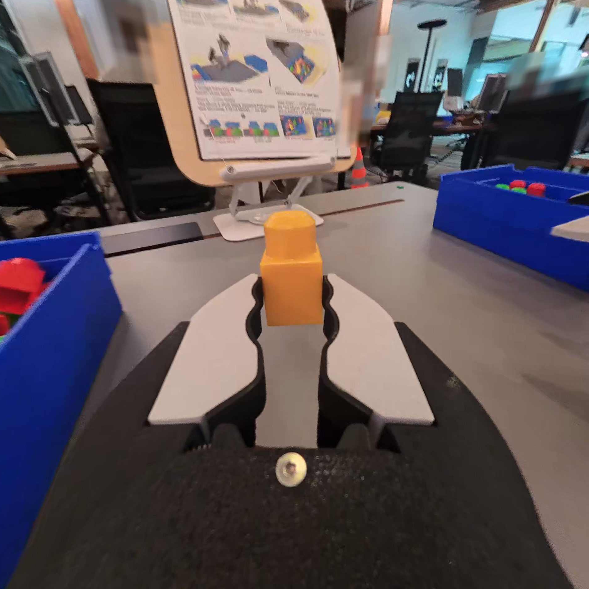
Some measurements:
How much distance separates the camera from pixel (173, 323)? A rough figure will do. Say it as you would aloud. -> Thirty-one centimetres
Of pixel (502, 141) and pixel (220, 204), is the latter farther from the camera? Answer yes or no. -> Yes
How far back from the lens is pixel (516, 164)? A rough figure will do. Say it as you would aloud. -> One hundred seventy-six centimetres
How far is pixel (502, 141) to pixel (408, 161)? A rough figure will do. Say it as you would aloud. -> One hundred two centimetres
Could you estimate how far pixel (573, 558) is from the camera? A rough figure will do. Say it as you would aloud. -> Fourteen centimetres
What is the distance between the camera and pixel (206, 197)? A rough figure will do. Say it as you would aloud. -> One hundred sixty-three centimetres
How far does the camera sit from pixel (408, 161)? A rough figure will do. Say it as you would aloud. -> Two hundred seventy-one centimetres
